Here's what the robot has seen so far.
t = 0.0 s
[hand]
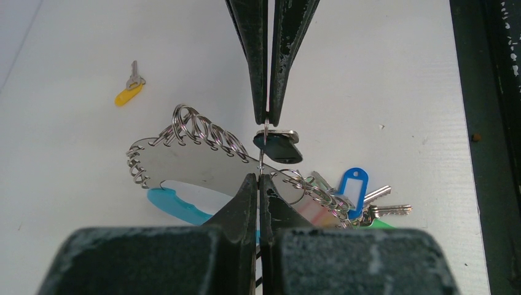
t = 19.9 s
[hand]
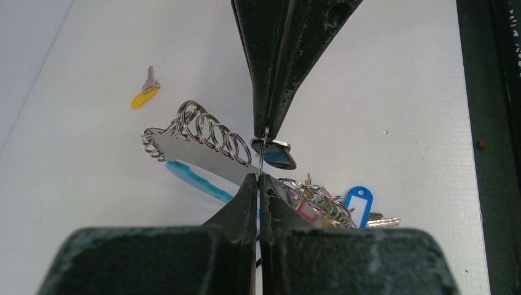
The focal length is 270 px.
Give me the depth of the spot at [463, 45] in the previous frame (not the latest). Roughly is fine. Approximately 26 centimeters.
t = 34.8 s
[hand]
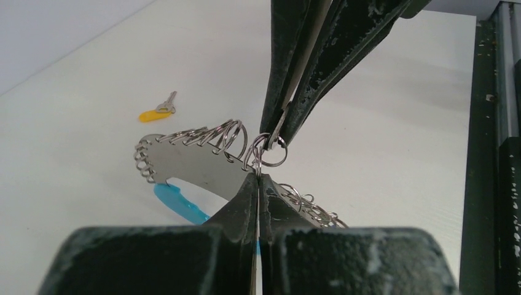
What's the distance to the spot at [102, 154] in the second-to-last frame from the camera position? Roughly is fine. Close to 38 centimeters.
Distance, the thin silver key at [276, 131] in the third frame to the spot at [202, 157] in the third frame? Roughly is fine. Looks like 6 centimeters.
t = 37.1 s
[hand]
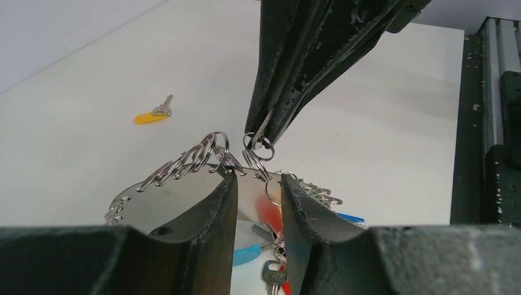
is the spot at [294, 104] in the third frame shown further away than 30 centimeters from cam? no
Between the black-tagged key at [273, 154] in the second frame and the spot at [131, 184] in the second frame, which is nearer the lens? The nearer one is the black-tagged key at [273, 154] in the second frame.
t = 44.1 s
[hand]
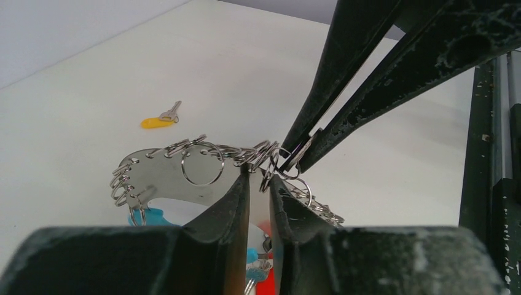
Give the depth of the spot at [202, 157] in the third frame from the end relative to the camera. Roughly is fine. Maybe 16 centimeters.
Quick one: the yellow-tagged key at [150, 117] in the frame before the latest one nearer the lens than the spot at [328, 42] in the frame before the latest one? no
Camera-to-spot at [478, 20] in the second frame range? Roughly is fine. It's roughly 27 centimeters from the lens.
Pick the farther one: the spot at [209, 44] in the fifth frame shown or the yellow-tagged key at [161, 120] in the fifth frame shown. The spot at [209, 44] in the fifth frame shown, it's more distant.
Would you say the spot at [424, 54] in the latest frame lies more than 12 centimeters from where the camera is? no
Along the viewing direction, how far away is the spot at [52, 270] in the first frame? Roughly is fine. Roughly 3 centimeters.
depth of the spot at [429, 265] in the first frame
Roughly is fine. Looks like 3 centimeters.
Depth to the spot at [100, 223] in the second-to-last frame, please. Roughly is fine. Around 28 centimeters.
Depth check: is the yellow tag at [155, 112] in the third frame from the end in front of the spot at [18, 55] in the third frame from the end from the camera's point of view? yes
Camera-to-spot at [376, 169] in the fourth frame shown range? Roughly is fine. Estimated at 31 centimeters.
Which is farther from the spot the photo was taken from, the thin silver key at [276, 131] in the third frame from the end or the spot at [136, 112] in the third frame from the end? The spot at [136, 112] in the third frame from the end is farther.
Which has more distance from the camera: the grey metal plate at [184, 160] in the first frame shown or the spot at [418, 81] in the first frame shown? The farther one is the spot at [418, 81] in the first frame shown.
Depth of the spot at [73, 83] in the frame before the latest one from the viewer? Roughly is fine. Its depth is about 46 centimeters.
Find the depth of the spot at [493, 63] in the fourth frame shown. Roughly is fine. I'd estimate 42 centimeters.
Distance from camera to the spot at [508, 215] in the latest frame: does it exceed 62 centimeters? no
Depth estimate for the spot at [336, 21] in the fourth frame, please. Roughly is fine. Roughly 8 centimeters from the viewpoint.
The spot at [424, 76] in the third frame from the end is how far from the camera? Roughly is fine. Close to 40 centimeters.
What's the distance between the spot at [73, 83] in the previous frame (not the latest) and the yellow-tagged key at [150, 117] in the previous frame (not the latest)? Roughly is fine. They're about 20 centimeters apart.
